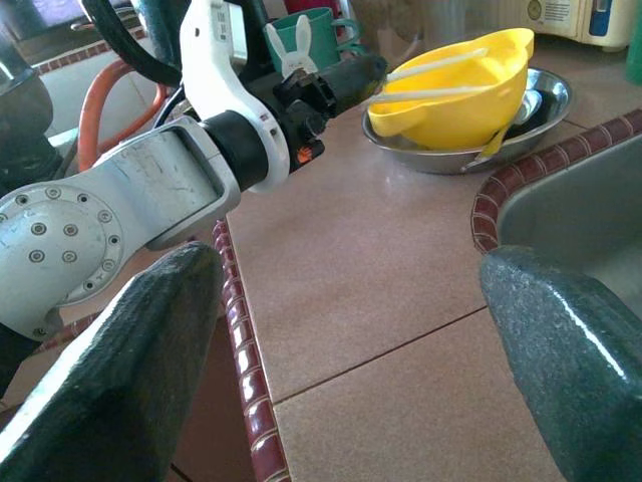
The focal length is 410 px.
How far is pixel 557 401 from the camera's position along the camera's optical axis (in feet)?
0.23

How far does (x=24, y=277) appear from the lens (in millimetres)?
165

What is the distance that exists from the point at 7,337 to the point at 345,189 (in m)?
0.24

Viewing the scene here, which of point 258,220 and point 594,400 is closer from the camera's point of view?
point 594,400

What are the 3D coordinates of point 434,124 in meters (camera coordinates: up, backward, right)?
(0.079, -0.287, 0.080)

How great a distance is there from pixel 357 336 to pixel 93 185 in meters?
0.15

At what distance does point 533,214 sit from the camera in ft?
1.00

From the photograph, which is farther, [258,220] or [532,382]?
[258,220]

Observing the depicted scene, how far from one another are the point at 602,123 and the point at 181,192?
31.2 centimetres

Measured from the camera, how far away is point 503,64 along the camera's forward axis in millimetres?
324

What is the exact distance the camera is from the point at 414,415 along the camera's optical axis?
17.7 centimetres

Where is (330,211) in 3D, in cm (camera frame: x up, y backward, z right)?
(1.8, -31.6, 0.6)

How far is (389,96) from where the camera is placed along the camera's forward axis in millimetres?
303

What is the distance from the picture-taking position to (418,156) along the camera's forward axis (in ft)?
0.98

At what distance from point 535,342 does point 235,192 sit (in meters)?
0.17

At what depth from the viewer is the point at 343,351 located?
8.37 inches

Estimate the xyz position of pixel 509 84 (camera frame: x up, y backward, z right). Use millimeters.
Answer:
(101, -273, 126)

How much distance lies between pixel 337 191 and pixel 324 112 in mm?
91

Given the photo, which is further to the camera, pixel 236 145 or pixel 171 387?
pixel 236 145

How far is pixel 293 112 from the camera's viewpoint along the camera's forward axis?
242 millimetres

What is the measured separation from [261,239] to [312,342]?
113mm

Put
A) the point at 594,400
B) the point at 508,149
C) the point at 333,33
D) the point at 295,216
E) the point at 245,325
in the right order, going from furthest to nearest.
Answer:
the point at 333,33 > the point at 295,216 > the point at 508,149 > the point at 245,325 > the point at 594,400

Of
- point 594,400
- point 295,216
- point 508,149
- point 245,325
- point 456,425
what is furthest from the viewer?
point 295,216
